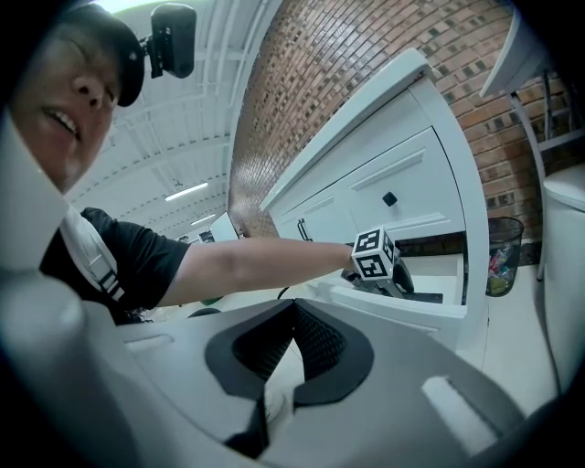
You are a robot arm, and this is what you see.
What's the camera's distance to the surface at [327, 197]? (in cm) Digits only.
47.5
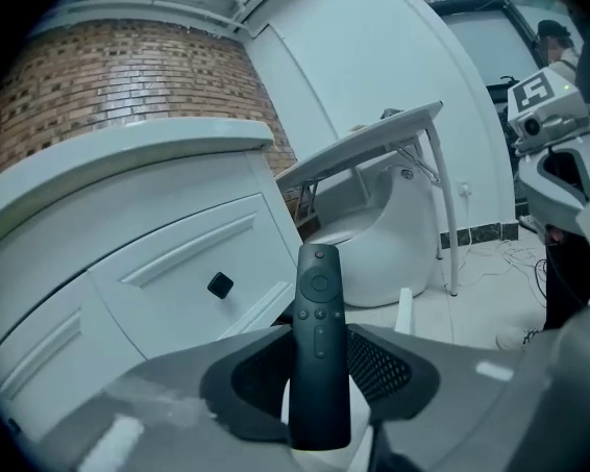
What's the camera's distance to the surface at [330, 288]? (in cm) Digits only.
10.7
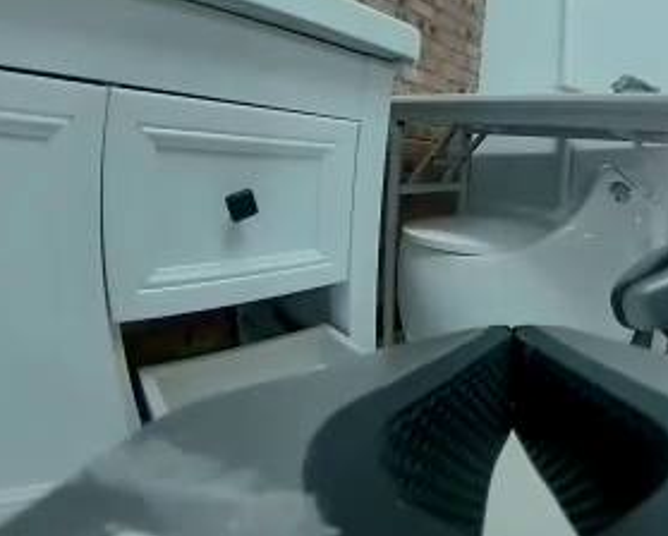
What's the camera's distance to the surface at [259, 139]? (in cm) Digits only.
41.2
